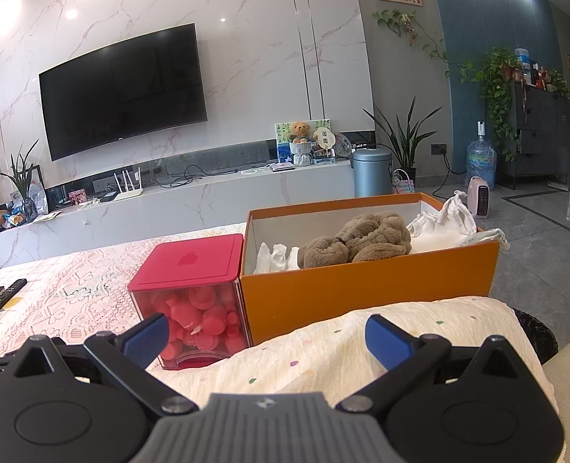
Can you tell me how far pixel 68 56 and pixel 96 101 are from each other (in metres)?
0.519

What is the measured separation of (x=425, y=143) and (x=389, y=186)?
78.2 centimetres

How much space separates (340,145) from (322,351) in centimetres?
201.6

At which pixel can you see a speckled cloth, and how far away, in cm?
(334,352), 16.3 cm

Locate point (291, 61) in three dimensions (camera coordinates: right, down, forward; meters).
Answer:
(0.056, -1.150, 1.843)

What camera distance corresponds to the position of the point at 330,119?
6.672 feet

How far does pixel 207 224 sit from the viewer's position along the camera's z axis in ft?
6.232

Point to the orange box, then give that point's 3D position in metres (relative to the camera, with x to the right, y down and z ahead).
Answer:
[355, 291], at (0.069, 0.058, 0.289)

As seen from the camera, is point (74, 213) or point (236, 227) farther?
point (74, 213)

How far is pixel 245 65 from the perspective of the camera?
1.808m

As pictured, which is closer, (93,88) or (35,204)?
(93,88)

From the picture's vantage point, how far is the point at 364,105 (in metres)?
2.027

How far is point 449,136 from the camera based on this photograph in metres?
2.203

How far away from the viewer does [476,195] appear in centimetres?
158.7

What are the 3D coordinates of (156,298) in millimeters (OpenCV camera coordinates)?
(-129, 67, 284)

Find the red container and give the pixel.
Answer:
(191,283)

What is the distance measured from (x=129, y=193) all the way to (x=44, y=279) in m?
1.410

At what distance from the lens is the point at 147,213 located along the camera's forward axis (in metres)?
1.799

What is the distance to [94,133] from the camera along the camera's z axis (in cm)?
169.2

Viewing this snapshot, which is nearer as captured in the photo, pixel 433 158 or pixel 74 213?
pixel 74 213
